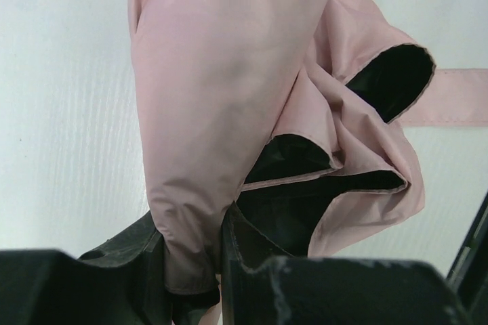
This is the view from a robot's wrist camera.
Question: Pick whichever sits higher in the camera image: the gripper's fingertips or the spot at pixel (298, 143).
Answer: the spot at pixel (298, 143)

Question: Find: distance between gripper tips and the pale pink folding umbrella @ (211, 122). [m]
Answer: 0.059 metres

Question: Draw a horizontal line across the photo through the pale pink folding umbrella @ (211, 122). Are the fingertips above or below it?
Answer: below

